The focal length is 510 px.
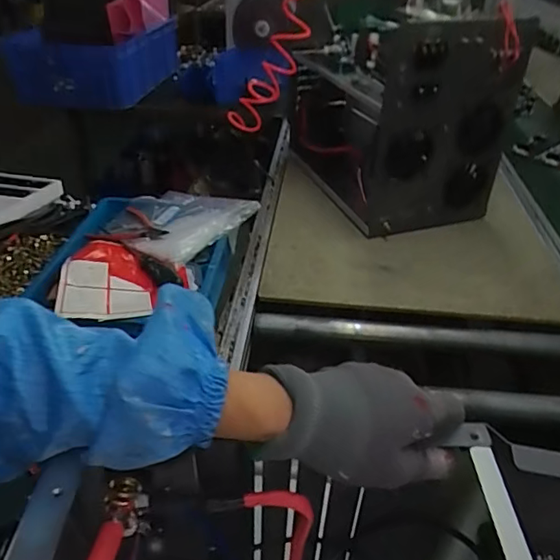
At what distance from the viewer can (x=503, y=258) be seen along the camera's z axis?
43.62 inches

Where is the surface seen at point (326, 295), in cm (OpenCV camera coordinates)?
(9.1, 3.1, 100.5)

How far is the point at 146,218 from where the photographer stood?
1.029m

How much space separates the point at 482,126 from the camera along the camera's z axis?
1077mm

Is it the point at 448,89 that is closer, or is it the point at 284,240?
the point at 448,89

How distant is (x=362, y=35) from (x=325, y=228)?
1.335 feet

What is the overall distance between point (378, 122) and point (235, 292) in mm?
432

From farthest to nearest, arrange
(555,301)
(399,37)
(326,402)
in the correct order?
1. (555,301)
2. (399,37)
3. (326,402)

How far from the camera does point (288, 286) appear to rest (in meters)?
1.009

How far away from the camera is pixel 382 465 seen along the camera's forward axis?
302 mm

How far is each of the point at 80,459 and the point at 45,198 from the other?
98.9 centimetres

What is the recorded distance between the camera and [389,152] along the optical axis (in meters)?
1.062

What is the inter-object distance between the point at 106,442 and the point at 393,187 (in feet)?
3.134

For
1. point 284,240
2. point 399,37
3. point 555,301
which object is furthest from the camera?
point 284,240

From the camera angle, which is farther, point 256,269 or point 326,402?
point 256,269

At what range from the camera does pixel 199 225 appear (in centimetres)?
96.1

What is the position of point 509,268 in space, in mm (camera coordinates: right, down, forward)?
(481, -24, 1077)

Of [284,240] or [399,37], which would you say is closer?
[399,37]

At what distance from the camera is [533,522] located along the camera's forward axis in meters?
0.400

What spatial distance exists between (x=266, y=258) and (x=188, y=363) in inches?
31.74

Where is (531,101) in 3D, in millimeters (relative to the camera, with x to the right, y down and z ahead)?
(930, -661, 1904)

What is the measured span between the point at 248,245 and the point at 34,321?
0.825m

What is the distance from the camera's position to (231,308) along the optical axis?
3.132 ft
